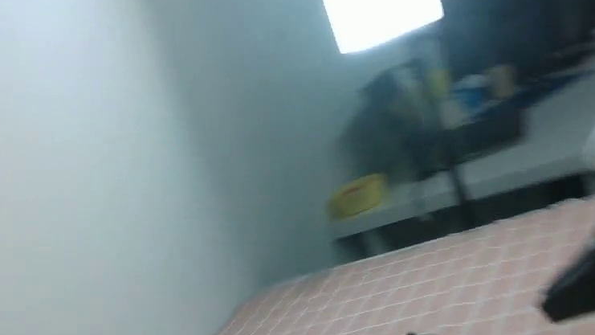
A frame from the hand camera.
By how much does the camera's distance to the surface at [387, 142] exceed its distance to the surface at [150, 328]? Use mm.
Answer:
466 millimeters.
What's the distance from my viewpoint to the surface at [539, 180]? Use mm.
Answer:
1135 millimeters.
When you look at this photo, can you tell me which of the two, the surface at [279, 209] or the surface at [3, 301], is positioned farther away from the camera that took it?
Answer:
The surface at [279, 209].
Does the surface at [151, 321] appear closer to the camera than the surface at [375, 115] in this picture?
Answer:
Yes.
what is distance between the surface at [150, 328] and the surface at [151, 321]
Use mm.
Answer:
8 millimeters.
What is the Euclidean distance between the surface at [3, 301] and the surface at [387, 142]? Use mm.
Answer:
829 millimeters.
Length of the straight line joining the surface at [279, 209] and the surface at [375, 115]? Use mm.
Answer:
295 millimeters.
